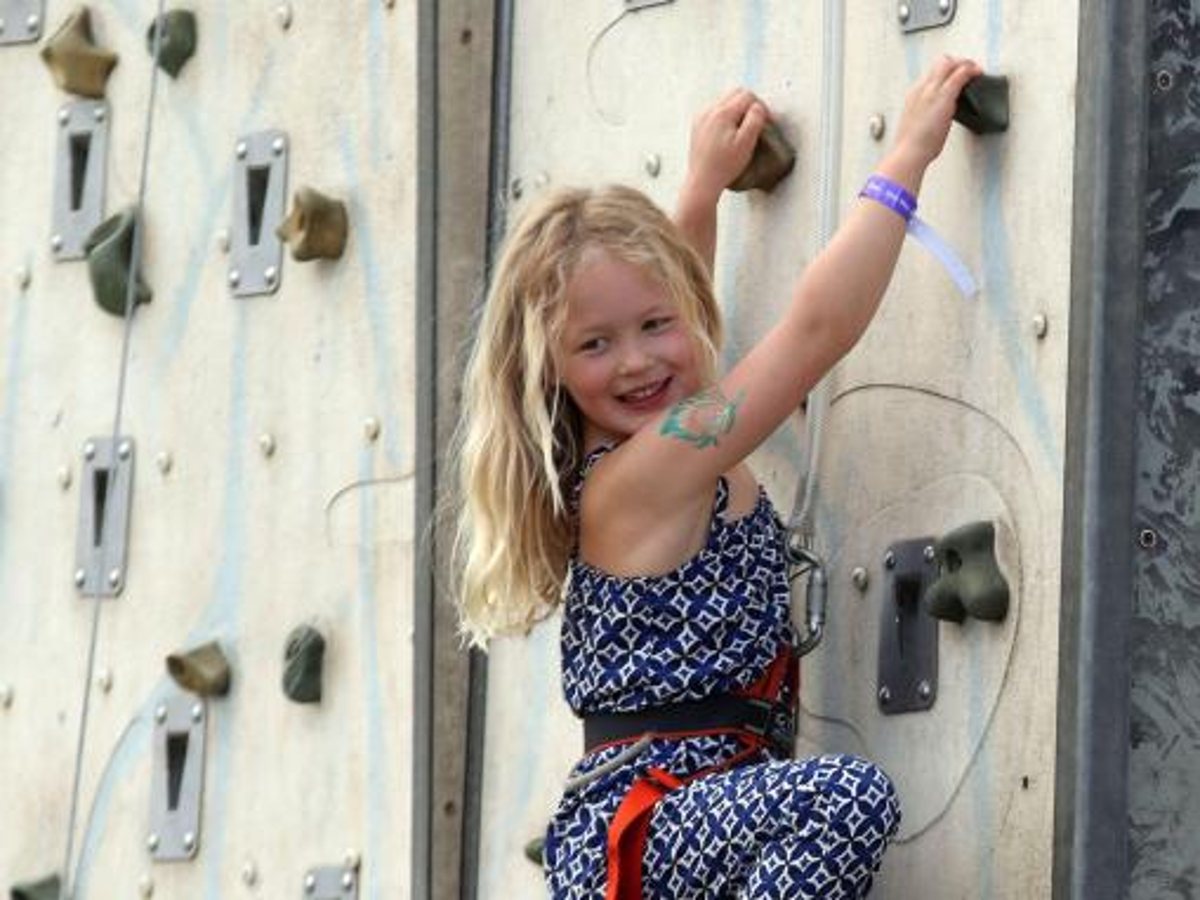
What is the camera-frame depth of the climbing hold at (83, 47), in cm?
1589.8
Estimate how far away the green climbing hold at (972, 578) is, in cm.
1292.9
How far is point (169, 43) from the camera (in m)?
15.636
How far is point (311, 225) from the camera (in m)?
15.128
